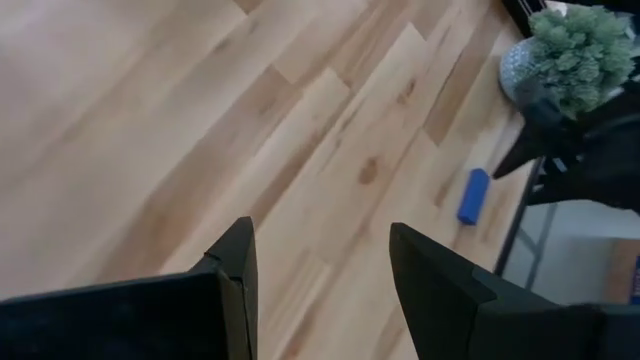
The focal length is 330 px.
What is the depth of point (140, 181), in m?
0.249
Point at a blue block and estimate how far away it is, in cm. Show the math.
Pixel: (472, 204)
Edge pixels: (465, 223), (482, 169)
Apparent span = sqrt((482 - 465)^2 + (223 - 169)^2) = 57 px
Physical span: about 7.9 cm
Distance from the camera = focal length * physical span / apparent span = 330 * 7.9 / 57 = 45.7 cm
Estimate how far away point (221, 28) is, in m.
0.290
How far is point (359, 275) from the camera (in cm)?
34.4
